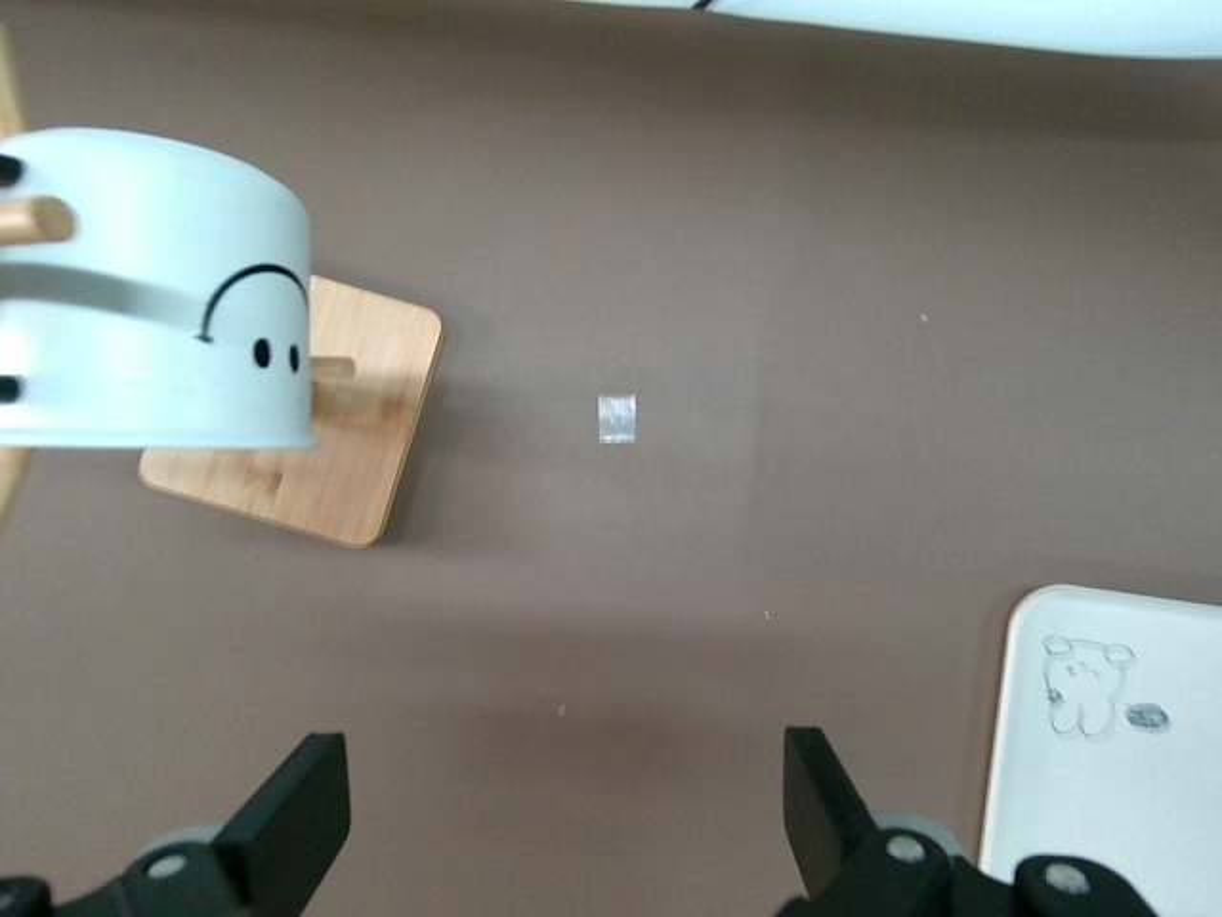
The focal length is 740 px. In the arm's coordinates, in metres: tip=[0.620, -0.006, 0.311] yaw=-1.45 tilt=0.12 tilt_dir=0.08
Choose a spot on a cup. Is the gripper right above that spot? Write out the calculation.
Cup: at (144, 285)
Where the gripper would land: (600, 576)
Error right in the image ≈ -0.118 m
Error up in the image ≈ 0.115 m
Image right, in the arm's axes = (cos(yaw), sin(yaw)) = (cos(-1.45), sin(-1.45)) = (0.121, -0.993)
Image up, in the arm's axes = (-sin(yaw), cos(yaw)) = (0.993, 0.121)
Move = error right × image right + error up × image up = -0.118 × (0.121, -0.993) + 0.115 × (0.993, 0.121) = (0.100, 0.131) m
Target = tip + move = (0.620, -0.006) + (0.100, 0.131) = (0.720, 0.125) m
Distance to move = √(0.100² + 0.131²) = 0.165 m
Lined up (within 0.02 m)? 0.165 ≥ 0.02, so no
